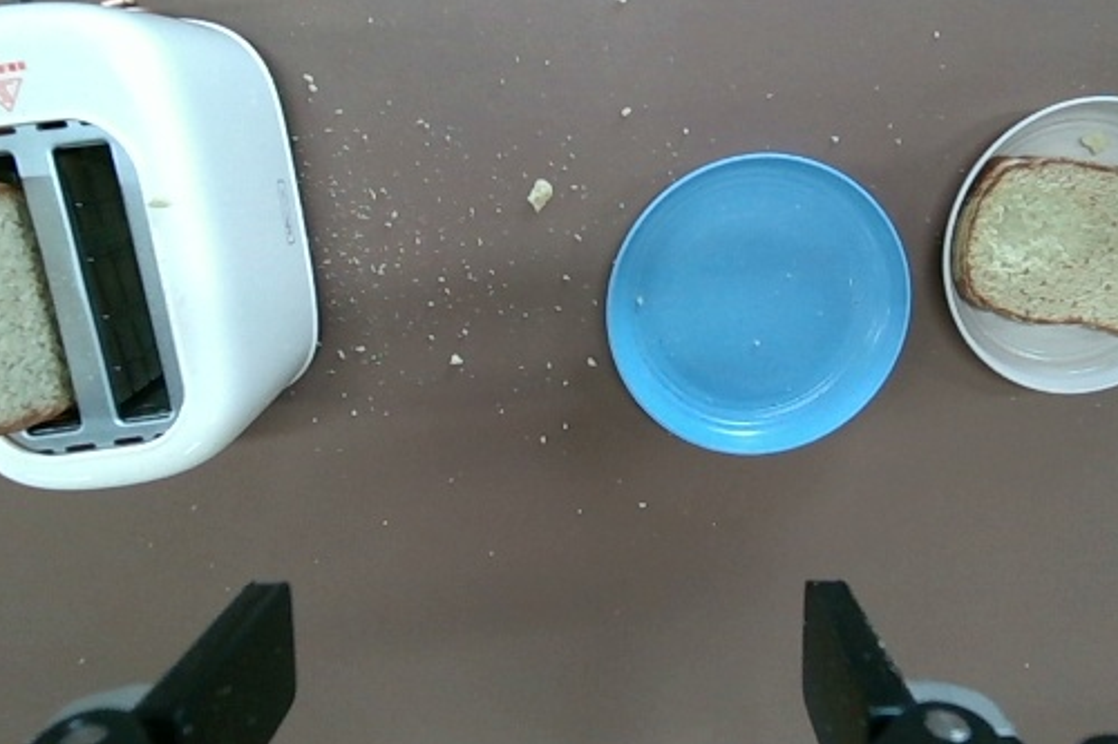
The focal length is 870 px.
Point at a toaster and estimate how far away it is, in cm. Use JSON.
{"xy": [135, 124], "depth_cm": 37.3}
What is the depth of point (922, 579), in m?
0.63
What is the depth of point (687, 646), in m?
0.62
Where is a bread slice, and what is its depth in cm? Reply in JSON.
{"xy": [1058, 240], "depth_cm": 56.4}
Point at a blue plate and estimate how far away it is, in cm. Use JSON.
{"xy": [761, 287], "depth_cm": 57.0}
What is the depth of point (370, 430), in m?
0.57
